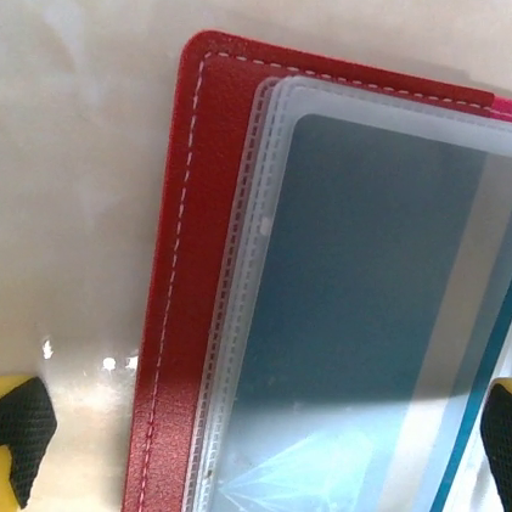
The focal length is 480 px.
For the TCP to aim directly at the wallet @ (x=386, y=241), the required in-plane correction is 2cm right and 3cm up.
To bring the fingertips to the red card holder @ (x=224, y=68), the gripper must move 1cm left, 6cm up and 2cm forward.
